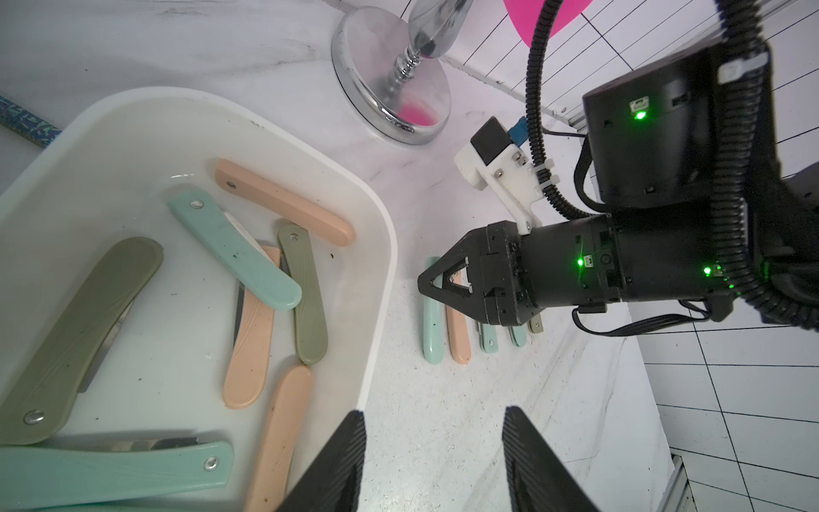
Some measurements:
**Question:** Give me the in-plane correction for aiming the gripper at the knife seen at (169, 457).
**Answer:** 13.3 centimeters left and 6.7 centimeters down

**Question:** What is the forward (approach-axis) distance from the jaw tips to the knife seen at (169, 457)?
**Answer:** 2.7 centimeters

